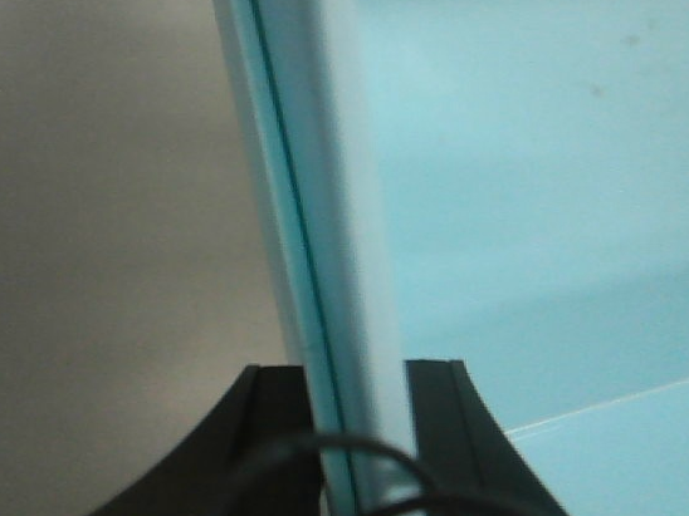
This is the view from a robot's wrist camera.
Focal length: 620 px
### What's the distance between the spot at 211,441 and the pale sky-blue bin wall @ 322,202? Roughly is fine. Say it as you would aloud.
thirty-five millimetres

### How distant is the spot at 238,436 from the spot at 376,138? Roughly is fine. Say it as you would aloud.
one hundred thirty millimetres

### Quick one: depth of the pale sky-blue bin wall @ 322,202? Roughly is fine. Say it as you would aloud.
seventy-three millimetres

### dist the spot at 341,252 to the spot at 409,427? Roughly is fine. Say it as you would aloud.
twenty-five millimetres

### depth from camera for the spot at 341,252
Roughly is fine. Say it as you would aloud.
seventy-two millimetres

### Along the viewing direction, how far away is the spot at 519,101? Roughly is fine. Say it as you would aloud.
one hundred seventy-eight millimetres

### Give me the range from the camera to the spot at 409,427. Roughly is fine. Say it as you would aloud.
eighty millimetres

### How far away does the spot at 376,138 sit from the point where this was shot? Roughly is fine. Say it as you would aloud.
one hundred ninety-five millimetres

